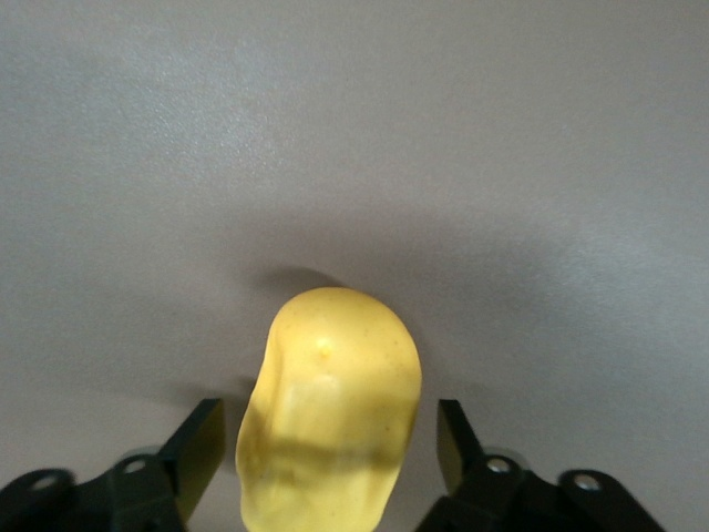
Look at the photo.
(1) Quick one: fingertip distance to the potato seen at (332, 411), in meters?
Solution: 0.050
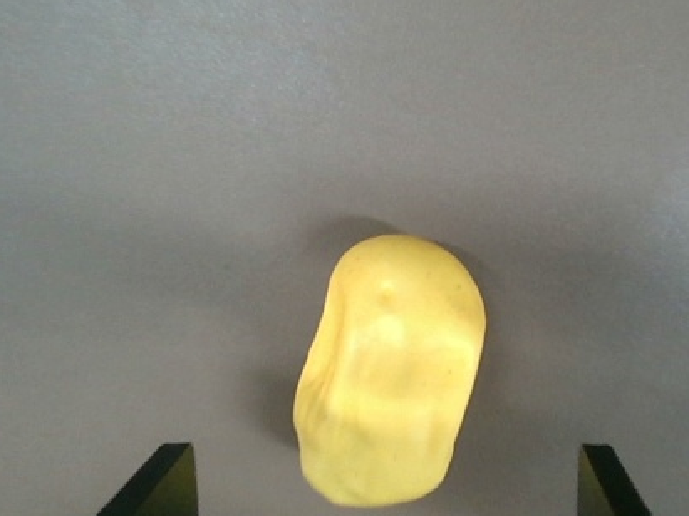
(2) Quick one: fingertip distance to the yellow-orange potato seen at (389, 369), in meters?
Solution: 0.030
